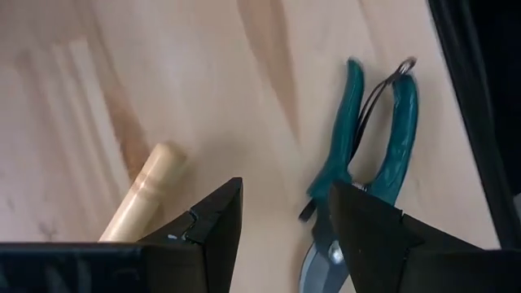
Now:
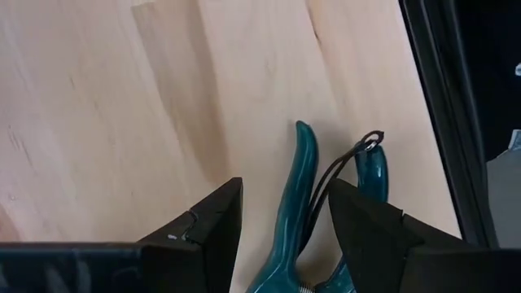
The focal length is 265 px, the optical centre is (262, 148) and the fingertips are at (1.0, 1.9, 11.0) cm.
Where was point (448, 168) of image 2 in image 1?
[461, 101]
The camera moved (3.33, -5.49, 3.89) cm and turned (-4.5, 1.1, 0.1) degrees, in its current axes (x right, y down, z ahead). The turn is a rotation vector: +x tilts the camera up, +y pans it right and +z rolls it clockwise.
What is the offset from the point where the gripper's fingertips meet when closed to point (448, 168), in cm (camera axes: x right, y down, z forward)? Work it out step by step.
Match in image 1: (461, 101)
Lens distortion: small
With the camera's turn undone = (461, 101) rotated by (4.5, -1.1, -0.1) degrees = (456, 80)
Disparity in y = 80 - 168 = -88 px
Pixels from centre = 80 - 148 = -68 px
Depth = (focal length * move down - pixels from centre * move ahead) / disparity = (265 * (-5.49) - (-68) * 3.89) / (-88) = (-1454.85 - (-264.52)) / (-88) = -1190.33 / (-88) = 13.5 cm
Right of the camera: about 9.7 cm
Down from the camera: about 1.0 cm
Offset = (right, down, depth) - fingertips = (9.7, 1.0, 13.5) - (1.0, 1.9, 11.0) = (8.7, -0.9, 2.5) cm
If I closed now, would that point be between the fingertips? no
